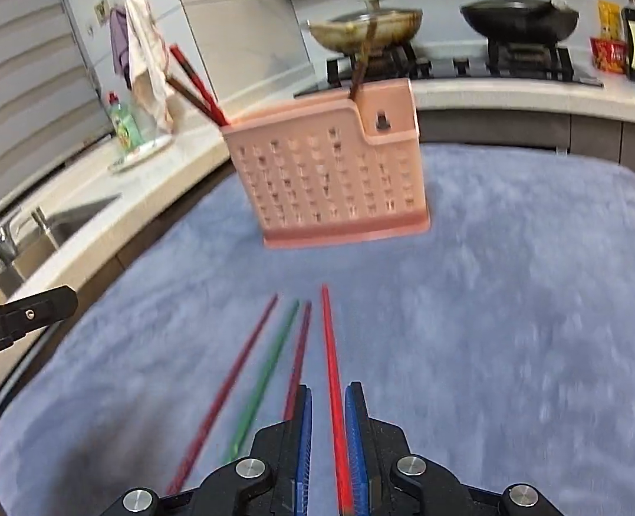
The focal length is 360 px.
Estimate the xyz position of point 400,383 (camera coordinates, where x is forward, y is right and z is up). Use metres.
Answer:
(0.232, 0.056, -0.084)

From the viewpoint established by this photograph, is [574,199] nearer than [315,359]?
No

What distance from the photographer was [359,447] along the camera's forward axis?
0.275ft

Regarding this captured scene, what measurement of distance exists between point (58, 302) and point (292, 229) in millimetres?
260

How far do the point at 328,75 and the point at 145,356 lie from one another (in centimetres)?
90.2

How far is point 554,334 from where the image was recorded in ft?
0.73

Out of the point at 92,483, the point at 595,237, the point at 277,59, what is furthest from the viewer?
the point at 277,59

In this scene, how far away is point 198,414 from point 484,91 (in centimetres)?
70.9

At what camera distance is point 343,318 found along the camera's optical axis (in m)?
0.30

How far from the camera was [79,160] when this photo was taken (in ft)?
3.18

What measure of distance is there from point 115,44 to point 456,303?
107.8 cm

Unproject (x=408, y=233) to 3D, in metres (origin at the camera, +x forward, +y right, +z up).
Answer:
(0.369, 0.093, 0.027)

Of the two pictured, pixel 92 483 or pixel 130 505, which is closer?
pixel 130 505

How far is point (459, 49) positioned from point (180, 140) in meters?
0.92

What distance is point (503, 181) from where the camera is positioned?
416 millimetres

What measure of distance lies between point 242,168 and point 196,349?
0.18m

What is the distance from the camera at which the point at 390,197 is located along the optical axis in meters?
0.35

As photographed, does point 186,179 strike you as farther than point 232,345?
Yes

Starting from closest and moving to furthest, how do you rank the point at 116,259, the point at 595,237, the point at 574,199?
the point at 595,237
the point at 574,199
the point at 116,259

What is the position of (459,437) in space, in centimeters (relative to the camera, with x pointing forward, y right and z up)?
(18.9, 8.6, -10.6)

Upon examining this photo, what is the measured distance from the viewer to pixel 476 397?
0.679 ft

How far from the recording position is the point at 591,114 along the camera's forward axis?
525 millimetres

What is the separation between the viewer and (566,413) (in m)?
0.17
